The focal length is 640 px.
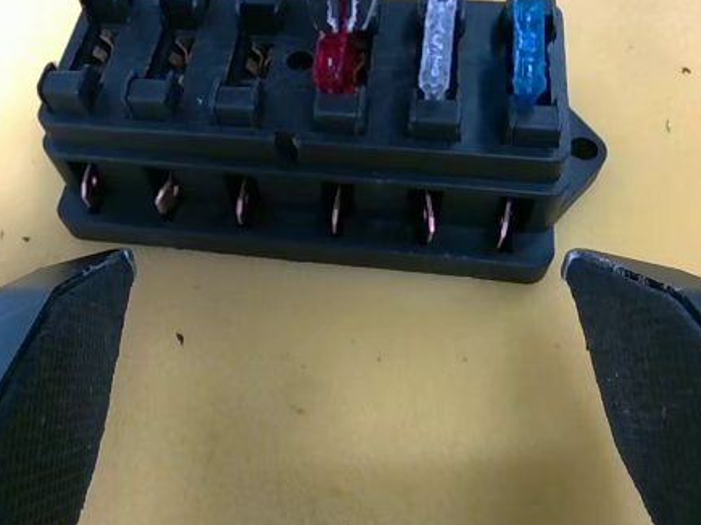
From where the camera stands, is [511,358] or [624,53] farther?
[624,53]

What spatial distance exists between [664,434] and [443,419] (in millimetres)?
36

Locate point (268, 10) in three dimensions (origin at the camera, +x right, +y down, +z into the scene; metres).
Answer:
(-0.015, -0.046, 0.111)

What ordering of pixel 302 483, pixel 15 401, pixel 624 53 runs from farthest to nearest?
1. pixel 624 53
2. pixel 302 483
3. pixel 15 401

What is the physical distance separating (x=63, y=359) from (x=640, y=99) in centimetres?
12.5

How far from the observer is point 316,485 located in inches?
4.10

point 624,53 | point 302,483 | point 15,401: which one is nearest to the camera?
point 15,401

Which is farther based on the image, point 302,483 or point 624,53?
point 624,53

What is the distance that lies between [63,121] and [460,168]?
0.224 feet

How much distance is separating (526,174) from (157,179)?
0.07 metres

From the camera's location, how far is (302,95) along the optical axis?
0.11 m

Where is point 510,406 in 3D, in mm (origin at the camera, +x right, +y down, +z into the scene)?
(26, 24, 110)

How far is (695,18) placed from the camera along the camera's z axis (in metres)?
0.15

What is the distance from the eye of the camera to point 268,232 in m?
0.12

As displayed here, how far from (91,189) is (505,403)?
8.4 cm

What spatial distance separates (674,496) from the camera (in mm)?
80

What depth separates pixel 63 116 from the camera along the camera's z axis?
0.345 feet

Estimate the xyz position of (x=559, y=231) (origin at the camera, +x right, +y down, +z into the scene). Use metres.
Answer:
(0.039, -0.006, 0.125)

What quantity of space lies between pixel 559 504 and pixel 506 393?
0.060ft

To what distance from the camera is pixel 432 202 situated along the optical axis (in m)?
0.11

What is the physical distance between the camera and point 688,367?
7.7cm

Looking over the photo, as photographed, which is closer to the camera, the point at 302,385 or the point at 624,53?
the point at 302,385

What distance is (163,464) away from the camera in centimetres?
10.5
